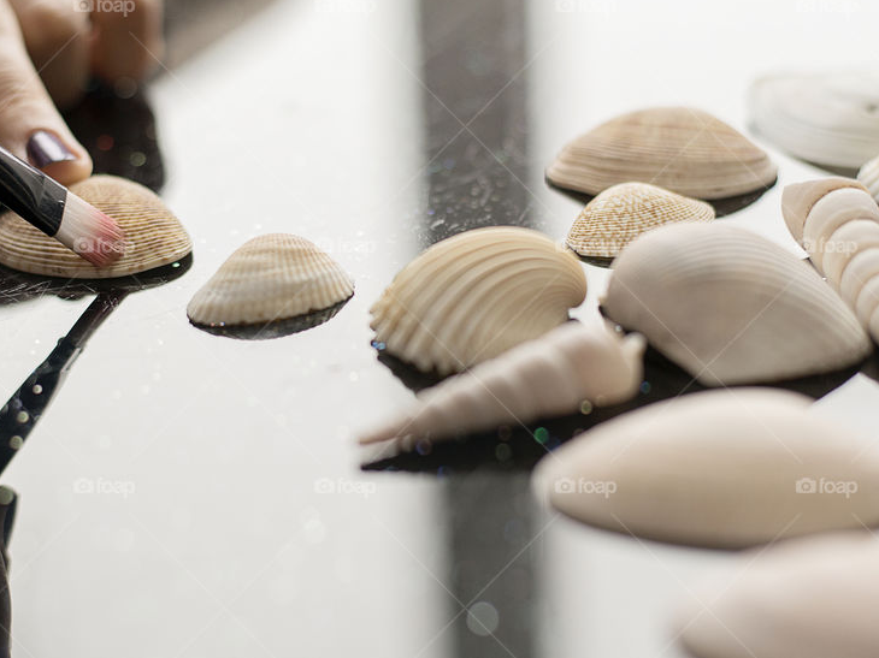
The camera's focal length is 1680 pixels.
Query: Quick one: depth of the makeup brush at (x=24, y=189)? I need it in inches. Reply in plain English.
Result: In this image, the depth of the makeup brush at (x=24, y=189) is roughly 11.4 in.
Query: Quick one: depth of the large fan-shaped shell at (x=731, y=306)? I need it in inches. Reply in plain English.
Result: In this image, the depth of the large fan-shaped shell at (x=731, y=306) is roughly 10.2 in.
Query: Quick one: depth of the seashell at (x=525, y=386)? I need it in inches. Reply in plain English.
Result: In this image, the depth of the seashell at (x=525, y=386) is roughly 9.7 in.
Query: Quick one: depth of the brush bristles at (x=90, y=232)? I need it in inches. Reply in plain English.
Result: In this image, the depth of the brush bristles at (x=90, y=232) is roughly 11.6 in.
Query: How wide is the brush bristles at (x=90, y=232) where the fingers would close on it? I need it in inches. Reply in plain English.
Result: The physical width of the brush bristles at (x=90, y=232) comes out to 0.3 in.
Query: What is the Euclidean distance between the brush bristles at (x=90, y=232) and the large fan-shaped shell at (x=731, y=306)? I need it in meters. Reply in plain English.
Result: The straight-line distance between the brush bristles at (x=90, y=232) and the large fan-shaped shell at (x=731, y=306) is 0.110 m.
